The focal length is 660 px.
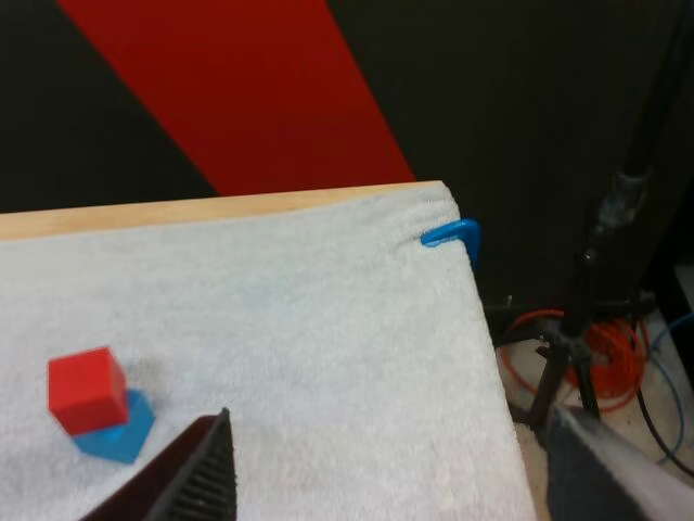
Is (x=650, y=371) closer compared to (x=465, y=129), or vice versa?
(x=465, y=129)

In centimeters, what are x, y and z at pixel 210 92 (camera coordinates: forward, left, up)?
(87.5, 19.0, 23.5)

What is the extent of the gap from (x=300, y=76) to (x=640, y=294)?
914 millimetres

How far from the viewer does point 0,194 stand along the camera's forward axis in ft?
3.18

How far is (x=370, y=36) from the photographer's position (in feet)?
2.72

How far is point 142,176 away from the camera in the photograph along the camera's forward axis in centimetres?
98.0

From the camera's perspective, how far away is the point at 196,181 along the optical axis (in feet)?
3.29

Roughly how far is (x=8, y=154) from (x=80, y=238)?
0.40m

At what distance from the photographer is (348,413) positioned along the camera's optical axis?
494 millimetres

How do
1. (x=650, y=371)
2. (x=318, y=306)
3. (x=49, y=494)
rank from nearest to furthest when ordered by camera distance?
(x=49, y=494) < (x=318, y=306) < (x=650, y=371)

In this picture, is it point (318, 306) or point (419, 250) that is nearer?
point (318, 306)

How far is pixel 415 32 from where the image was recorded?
0.83 meters

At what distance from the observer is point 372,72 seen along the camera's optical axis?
0.87 metres

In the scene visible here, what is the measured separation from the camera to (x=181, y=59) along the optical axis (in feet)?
2.73

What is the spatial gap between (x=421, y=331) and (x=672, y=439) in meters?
1.04

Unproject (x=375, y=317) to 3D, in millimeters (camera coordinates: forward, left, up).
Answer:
(548, -17, -39)

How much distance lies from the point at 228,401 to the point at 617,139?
0.77 meters

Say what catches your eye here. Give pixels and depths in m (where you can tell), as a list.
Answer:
- coiled orange cable (596, 368)
- dark stand (607, 217): 0.877 m
